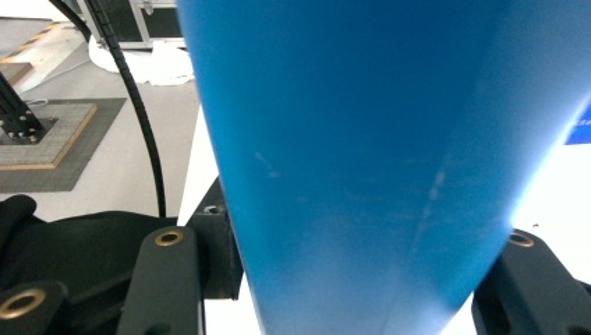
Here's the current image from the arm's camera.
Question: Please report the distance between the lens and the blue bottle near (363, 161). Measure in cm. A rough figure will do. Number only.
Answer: 4

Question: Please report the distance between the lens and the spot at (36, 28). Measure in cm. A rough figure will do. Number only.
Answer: 219

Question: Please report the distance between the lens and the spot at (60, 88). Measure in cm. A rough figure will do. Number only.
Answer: 168

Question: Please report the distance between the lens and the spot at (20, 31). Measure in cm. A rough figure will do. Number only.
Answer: 215

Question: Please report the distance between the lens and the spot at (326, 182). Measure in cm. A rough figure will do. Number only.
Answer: 4

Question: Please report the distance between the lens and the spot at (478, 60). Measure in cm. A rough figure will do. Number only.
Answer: 3

